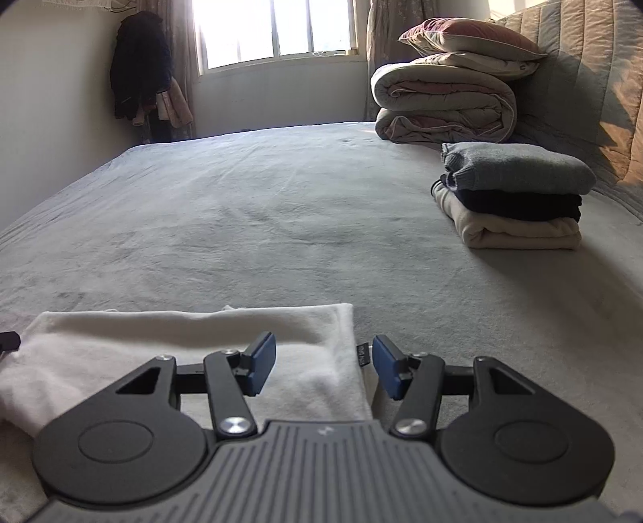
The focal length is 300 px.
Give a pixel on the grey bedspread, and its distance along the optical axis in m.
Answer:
(281, 209), 0.460 m

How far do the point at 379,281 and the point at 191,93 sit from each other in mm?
2646

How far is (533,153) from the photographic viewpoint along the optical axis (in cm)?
28.3

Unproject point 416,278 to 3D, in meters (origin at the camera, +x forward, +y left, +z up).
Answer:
(0.291, -0.093, -0.011)

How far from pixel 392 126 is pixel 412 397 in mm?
970

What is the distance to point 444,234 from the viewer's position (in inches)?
14.26

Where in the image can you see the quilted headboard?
[619, 99]

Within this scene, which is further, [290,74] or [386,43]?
[290,74]

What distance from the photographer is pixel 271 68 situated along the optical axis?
6.678 feet

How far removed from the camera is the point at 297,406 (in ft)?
0.481

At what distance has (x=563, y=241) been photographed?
0.299 m

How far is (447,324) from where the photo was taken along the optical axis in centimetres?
23.3

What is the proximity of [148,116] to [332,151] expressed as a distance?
2128 mm

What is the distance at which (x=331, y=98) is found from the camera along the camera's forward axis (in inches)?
84.35

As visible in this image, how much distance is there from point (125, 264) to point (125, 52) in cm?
246.4

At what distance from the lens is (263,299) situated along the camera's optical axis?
27.9 cm

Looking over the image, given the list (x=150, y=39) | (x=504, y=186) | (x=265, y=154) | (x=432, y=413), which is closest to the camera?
(x=432, y=413)

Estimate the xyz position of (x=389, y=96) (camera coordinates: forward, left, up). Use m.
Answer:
(0.822, -0.208, 0.542)

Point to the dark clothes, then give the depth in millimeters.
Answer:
(138,66), 1604 millimeters

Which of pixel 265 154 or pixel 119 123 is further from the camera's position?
pixel 119 123
